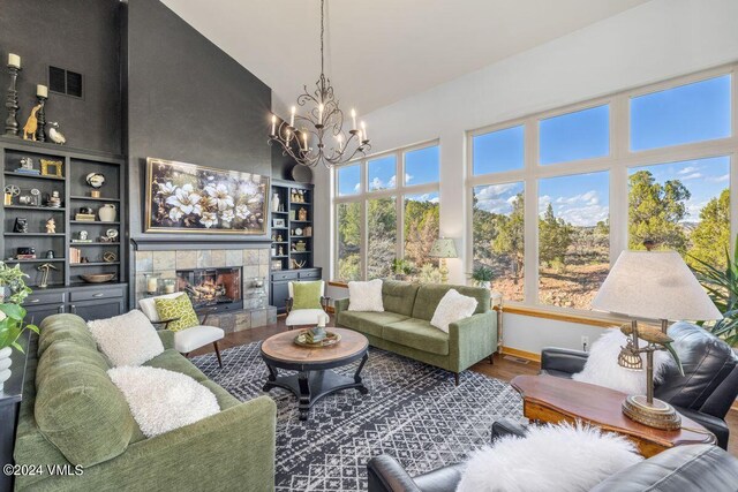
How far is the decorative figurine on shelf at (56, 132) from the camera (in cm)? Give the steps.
Edges: (50, 121), (62, 145)
Physical size ≈ 32.6 cm
Apparent size = √((62 − 50)² + (145 − 121)²) = 27 px
Focal length ≈ 330 px
Depth = focal length × physical size / apparent size = 330 × 32.6 / 27 = 398.4 cm
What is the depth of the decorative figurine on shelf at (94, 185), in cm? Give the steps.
Edges: (95, 172), (95, 198)
Physical size ≈ 34.4 cm
Apparent size = 198 − 172 = 26 px
Depth = focal length × physical size / apparent size = 330 × 34.4 / 26 = 436.6 cm
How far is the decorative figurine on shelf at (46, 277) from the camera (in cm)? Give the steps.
Edges: (47, 262), (47, 287)
Physical size ≈ 31.0 cm
Apparent size = 287 − 262 = 25 px
Depth = focal length × physical size / apparent size = 330 × 31.0 / 25 = 409.2 cm
